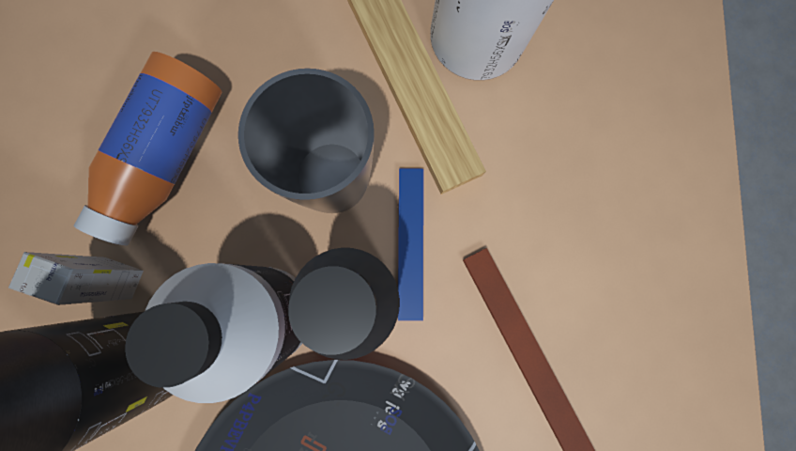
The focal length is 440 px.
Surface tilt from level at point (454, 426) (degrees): 27°
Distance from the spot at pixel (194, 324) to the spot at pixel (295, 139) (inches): 5.4 in
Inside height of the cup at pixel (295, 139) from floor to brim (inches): 3.5 in
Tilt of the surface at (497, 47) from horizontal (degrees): 90°
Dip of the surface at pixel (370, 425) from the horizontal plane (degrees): 0°
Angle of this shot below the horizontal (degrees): 83°
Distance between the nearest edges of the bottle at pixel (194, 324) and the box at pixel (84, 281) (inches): 2.1 in
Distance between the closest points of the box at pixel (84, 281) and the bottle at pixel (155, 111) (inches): 0.5 in
